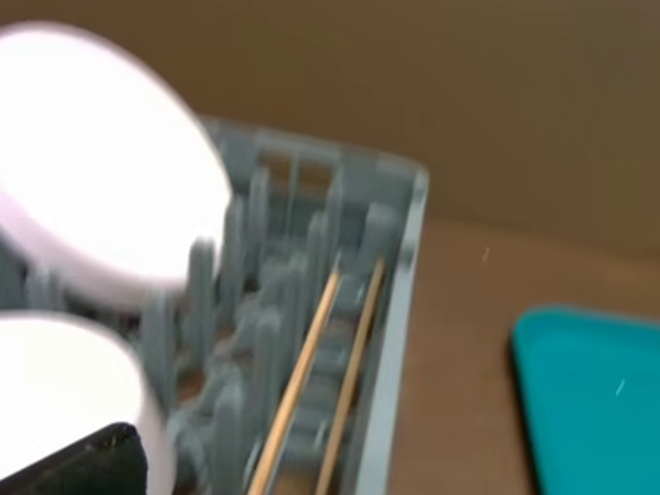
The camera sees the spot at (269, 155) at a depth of 46 cm.
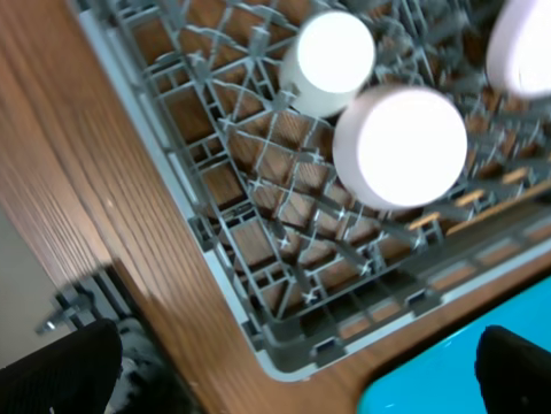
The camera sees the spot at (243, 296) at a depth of 33 cm.
